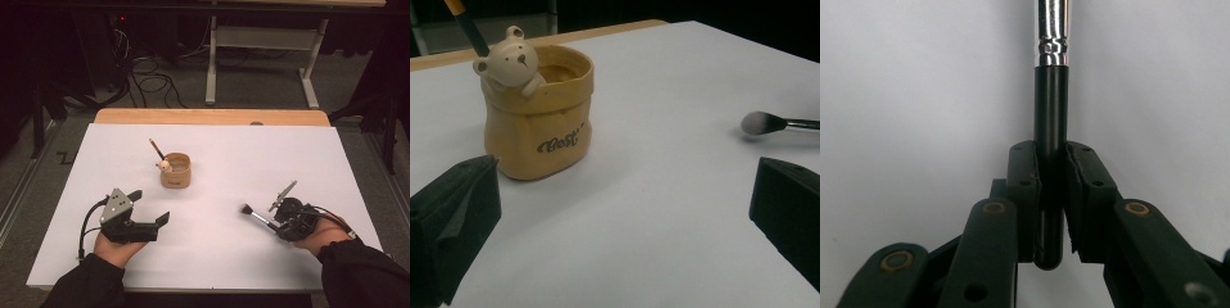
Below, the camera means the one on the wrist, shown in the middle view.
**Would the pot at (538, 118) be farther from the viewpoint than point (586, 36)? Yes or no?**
no

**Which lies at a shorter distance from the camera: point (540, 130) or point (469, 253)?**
I'd say point (469, 253).

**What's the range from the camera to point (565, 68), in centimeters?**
It's roughly 22.3cm from the lens.

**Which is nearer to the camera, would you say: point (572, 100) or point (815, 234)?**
Point (815, 234) is in front.

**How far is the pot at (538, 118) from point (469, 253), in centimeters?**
It comes to 11.8cm.

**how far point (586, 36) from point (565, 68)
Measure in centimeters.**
Roughly 33.5cm.

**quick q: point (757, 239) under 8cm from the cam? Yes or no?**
no

